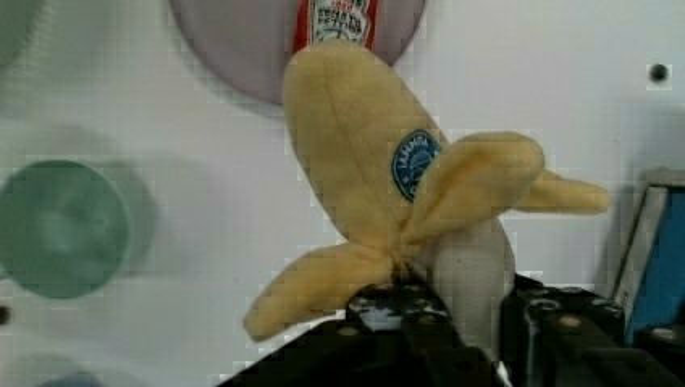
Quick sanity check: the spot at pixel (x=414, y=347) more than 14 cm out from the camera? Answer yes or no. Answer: no
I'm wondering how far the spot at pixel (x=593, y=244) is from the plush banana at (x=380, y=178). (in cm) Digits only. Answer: 41.3
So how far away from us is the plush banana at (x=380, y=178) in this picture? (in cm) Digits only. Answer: 16.1
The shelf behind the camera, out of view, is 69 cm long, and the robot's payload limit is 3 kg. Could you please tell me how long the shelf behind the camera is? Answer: 69 cm long
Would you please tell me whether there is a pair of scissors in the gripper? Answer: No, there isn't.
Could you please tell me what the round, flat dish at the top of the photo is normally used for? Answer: It is normally used for serving or holding food.
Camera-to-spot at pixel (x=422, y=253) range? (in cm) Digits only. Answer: 14.9
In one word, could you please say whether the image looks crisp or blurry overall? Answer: Blurry
